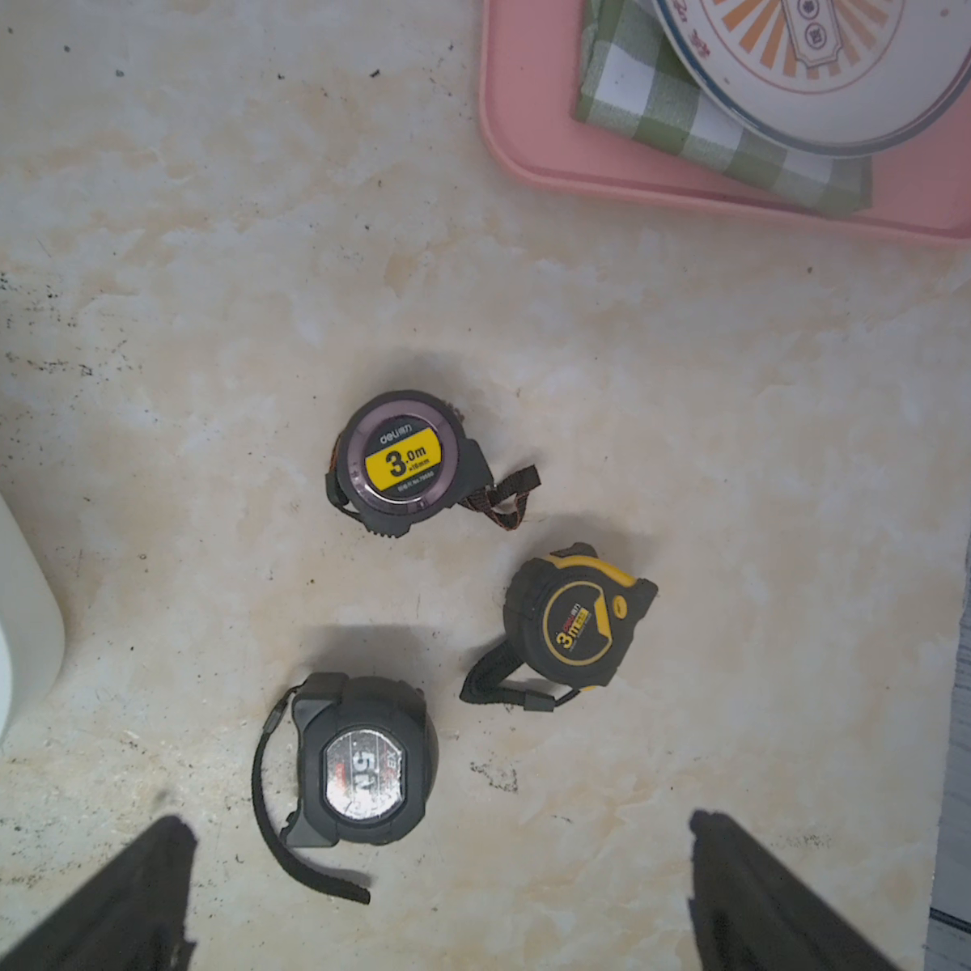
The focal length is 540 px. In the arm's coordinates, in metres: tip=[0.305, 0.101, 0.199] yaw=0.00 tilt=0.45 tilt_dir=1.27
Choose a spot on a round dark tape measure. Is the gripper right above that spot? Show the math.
Round dark tape measure: at (405, 467)
Going straight down, the gripper lands at: (397, 608)
Gap right in the image ~ 0.002 m
Gap up in the image ~ 0.066 m
Image right, in the arm's axes = (cos(yaw), sin(yaw)) = (cos(0.00), sin(0.00)) = (1.000, 0.000)
Image up, in the arm's axes = (-sin(yaw), cos(yaw)) = (0.000, 1.000)
Move = gap right * image right + gap up * image up = 0.002 * (1.000, 0.000) + 0.066 * (0.000, 1.000) = (0.002, 0.066) m
Goal = tip + move = (0.305, 0.101) + (0.002, 0.066) = (0.307, 0.167) m
Length of the move = sqrt(0.002**2 + 0.066**2) = 0.066 m
Lined up (within 0.02 m)? 0.066 >= 0.02, so no
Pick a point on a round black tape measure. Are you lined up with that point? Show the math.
Round black tape measure: at (362, 722)
Going straight down, the gripper lands at: (397, 608)
Gap right in the image ~ -0.017 m
Gap up in the image ~ -0.040 m
Image right, in the arm's axes = (cos(yaw), sin(yaw)) = (cos(0.00), sin(0.00)) = (1.000, 0.000)
Image up, in the arm's axes = (-sin(yaw), cos(yaw)) = (0.000, 1.000)
Move = gap right * image right + gap up * image up = -0.017 * (1.000, 0.000) + (-0.040) * (0.000, 1.000) = (-0.017, -0.040) m
Goal = tip + move = (0.305, 0.101) + (-0.017, -0.040) = (0.288, 0.061) m
Length of the move = sqrt((-0.017)**2 + (-0.040)**2) = 0.043 m
Lined up (within 0.02 m)? 0.043 >= 0.02, so no
